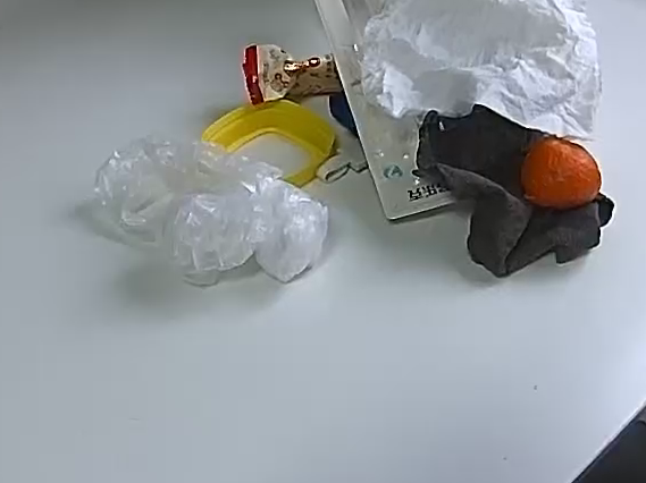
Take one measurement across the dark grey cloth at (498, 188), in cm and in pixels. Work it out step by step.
Physical size ≈ 10.9 cm
Edge pixels: (424, 120), (572, 257)
Size in the image = √((572 - 424)² + (257 - 120)²) = 202 px
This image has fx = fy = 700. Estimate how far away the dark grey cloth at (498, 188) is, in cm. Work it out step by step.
Depth = focal length · physical size / size in the image = 700 · 10.9 / 202 = 37.8 cm
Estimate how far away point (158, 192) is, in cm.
37.9
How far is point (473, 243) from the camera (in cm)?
35.2
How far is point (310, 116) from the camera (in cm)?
41.2
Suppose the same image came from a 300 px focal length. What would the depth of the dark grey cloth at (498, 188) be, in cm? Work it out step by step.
Depth = focal length · physical size / size in the image = 300 · 10.9 / 202 = 16.2 cm
